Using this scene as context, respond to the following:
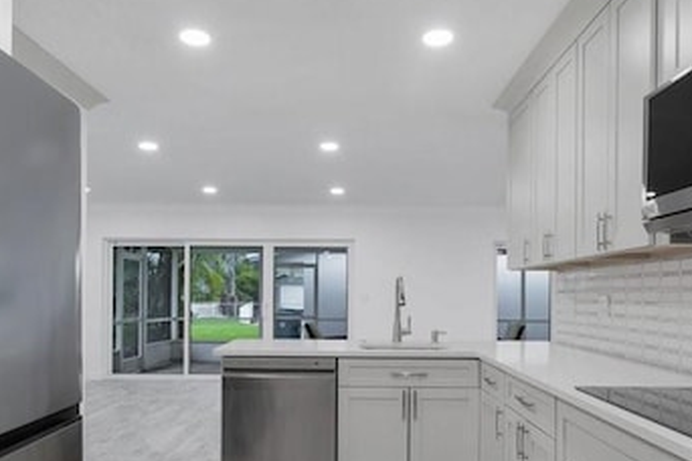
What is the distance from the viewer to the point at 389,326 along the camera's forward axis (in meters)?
8.37

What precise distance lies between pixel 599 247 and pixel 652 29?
79 cm

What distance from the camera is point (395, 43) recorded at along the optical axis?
3.22 metres

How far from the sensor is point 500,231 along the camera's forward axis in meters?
8.55

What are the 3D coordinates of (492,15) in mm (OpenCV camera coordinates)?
(664, -957, 2867)

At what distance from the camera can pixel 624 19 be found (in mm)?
2301

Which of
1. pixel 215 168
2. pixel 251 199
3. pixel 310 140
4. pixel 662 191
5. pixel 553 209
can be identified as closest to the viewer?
pixel 662 191

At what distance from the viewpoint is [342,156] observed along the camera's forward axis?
230 inches

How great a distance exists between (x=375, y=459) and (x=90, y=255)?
249 inches

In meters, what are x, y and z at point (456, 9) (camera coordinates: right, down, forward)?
(0.49, -0.97, 2.82)

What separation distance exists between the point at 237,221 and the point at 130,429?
3.82 meters

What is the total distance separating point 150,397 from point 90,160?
2738 millimetres

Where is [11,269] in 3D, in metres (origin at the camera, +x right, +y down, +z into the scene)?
(-0.76, 0.09, 1.36)

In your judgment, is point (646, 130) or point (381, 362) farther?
point (381, 362)

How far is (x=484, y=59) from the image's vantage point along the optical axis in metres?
3.38

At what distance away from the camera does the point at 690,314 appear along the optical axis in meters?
2.27

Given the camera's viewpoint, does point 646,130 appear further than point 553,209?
No

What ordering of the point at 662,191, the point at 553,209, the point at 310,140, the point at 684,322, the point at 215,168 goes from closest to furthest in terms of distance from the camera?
the point at 662,191, the point at 684,322, the point at 553,209, the point at 310,140, the point at 215,168

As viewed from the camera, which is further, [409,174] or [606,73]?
[409,174]

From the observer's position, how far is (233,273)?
854 centimetres

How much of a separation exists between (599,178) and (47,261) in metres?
2.00

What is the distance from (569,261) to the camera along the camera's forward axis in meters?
2.83

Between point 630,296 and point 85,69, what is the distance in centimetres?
319
